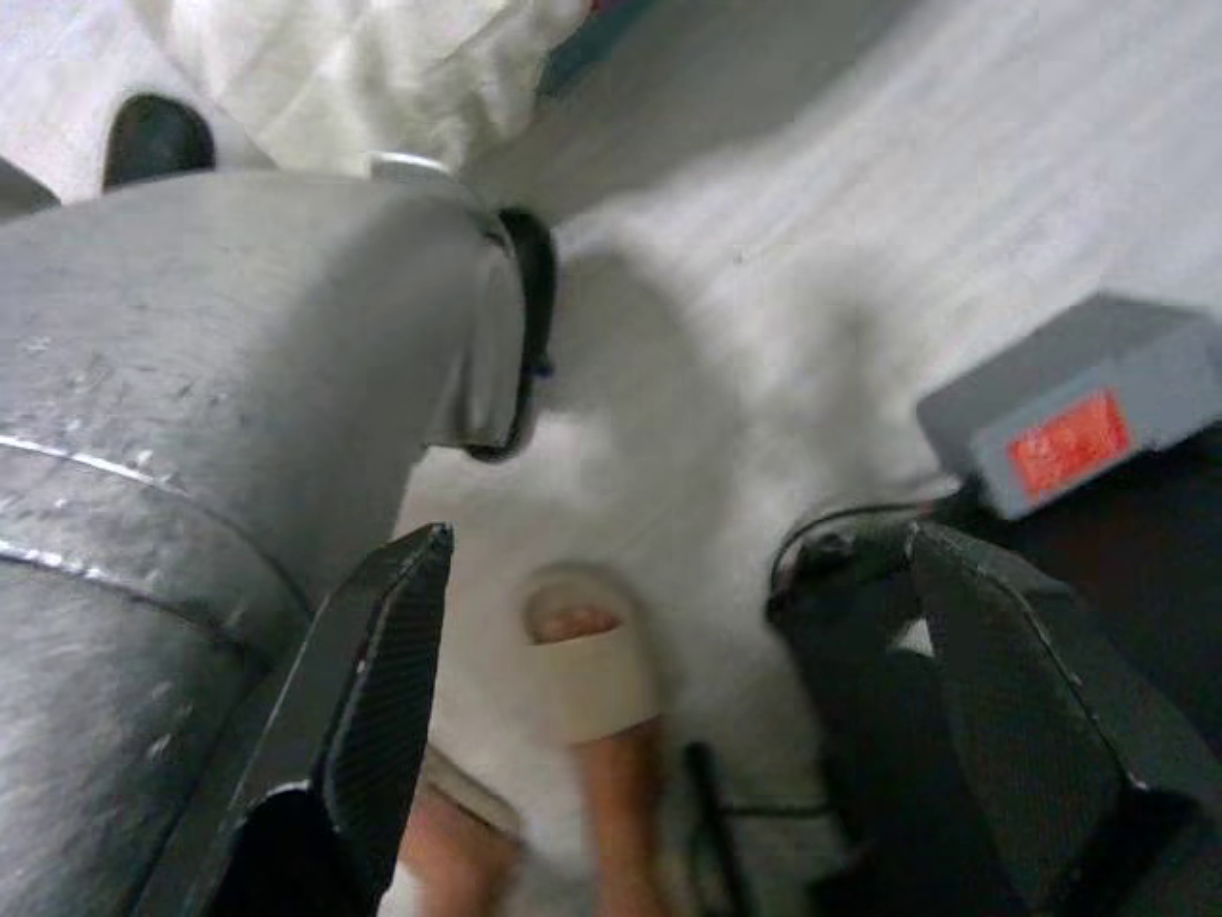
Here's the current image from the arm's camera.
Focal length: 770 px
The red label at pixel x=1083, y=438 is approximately 4.1cm in width.
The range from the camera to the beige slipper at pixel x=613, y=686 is 63.6cm.
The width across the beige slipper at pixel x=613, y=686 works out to 9.5cm.
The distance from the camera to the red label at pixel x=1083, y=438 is 47.1cm.
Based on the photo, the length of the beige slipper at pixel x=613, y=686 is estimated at 14.2cm.
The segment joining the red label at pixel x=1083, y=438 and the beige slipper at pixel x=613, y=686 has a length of 38.9cm.
